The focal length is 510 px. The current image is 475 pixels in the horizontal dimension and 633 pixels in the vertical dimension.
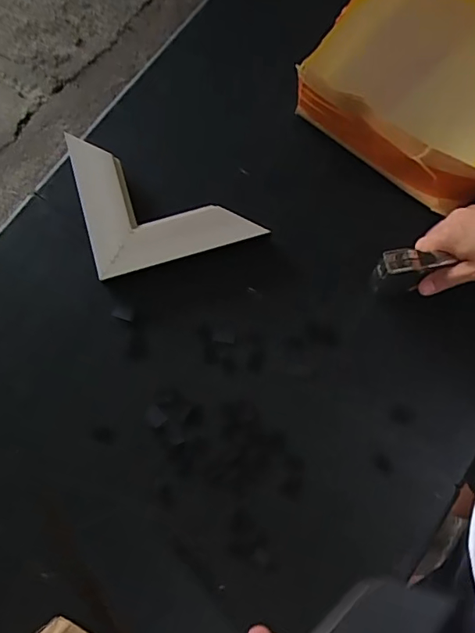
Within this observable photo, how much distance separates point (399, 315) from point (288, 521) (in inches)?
10.03

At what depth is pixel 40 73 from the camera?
1538 mm

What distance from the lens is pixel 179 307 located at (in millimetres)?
580

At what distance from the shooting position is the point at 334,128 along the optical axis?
60.2cm

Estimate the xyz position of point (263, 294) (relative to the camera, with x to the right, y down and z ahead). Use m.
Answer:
(0.030, -0.026, 0.587)

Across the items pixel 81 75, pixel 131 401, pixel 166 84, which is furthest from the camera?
pixel 81 75

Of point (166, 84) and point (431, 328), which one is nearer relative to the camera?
point (431, 328)

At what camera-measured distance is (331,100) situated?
0.567 metres

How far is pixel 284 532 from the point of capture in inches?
20.14

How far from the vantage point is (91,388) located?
0.570 meters

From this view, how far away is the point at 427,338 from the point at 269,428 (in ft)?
0.668

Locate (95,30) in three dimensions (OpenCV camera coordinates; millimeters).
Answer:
(-437, -879, 1562)

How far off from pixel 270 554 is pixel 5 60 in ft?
5.379

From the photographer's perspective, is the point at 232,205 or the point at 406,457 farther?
the point at 232,205

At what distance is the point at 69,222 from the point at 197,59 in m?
0.290

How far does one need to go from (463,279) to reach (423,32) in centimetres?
34.9

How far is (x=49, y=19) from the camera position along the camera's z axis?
1585 mm

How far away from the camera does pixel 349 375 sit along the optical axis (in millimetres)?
562

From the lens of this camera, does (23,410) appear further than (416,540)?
Yes

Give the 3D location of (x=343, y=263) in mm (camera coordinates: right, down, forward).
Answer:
(123, -61, 589)

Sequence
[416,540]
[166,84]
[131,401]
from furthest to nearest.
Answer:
[166,84], [131,401], [416,540]

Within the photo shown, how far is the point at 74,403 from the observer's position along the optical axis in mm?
567

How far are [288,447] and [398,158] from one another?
33.8cm
